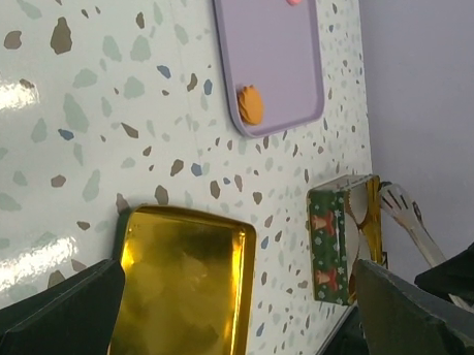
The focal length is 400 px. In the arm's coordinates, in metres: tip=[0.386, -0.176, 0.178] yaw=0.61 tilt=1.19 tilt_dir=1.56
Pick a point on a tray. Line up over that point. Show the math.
Tray: pixel (178, 343)
Going straight down, the gripper lands at: (17, 240)
Error right in the image ≈ 0.141 m
Error up in the image ≈ -0.101 m
Image right, in the arm's axes = (cos(yaw), sin(yaw)) = (cos(0.61), sin(0.61)) = (0.820, 0.573)
Image up, in the arm's axes = (-sin(yaw), cos(yaw)) = (-0.573, 0.820)
Move = error right × image right + error up × image up = 0.141 × (0.820, 0.573) + (-0.101) × (-0.573, 0.820) = (0.173, -0.002) m
Goal = tip + move = (0.386, -0.176) + (0.173, -0.002) = (0.559, -0.178) m
Distance to move = √(0.173² + (-0.002)²) = 0.173 m
Already lined up (within 0.02 m)? 0.173 ≥ 0.02, so no
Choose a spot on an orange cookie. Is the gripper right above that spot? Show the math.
Orange cookie: pixel (249, 100)
Going straight down, the gripper lands at: (17, 240)
Error right in the image ≈ 0.218 m
Error up in the image ≈ 0.131 m
Image right, in the arm's axes = (cos(yaw), sin(yaw)) = (cos(0.61), sin(0.61)) = (0.820, 0.573)
Image up, in the arm's axes = (-sin(yaw), cos(yaw)) = (-0.573, 0.820)
Move = error right × image right + error up × image up = 0.218 × (0.820, 0.573) + 0.131 × (-0.573, 0.820) = (0.104, 0.232) m
Goal = tip + move = (0.386, -0.176) + (0.104, 0.232) = (0.490, 0.056) m
Distance to move = √(0.104² + 0.232²) = 0.254 m
Lined up (within 0.02 m)? 0.254 ≥ 0.02, so no
